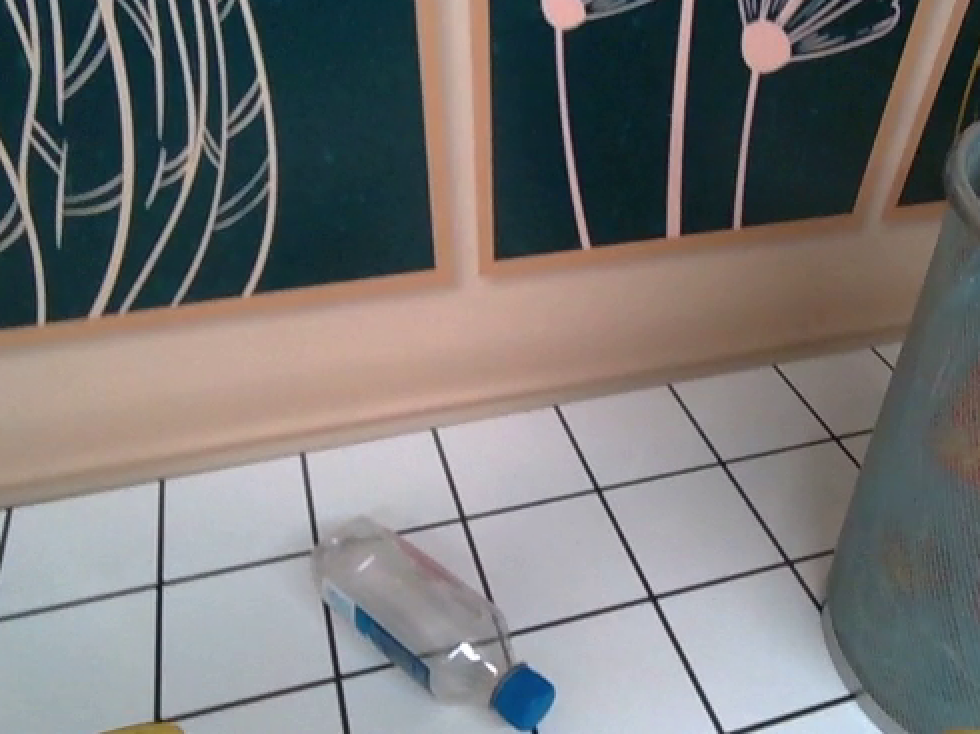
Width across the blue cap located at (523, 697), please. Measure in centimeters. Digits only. 2.9
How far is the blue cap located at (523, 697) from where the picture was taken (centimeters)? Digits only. 41.3
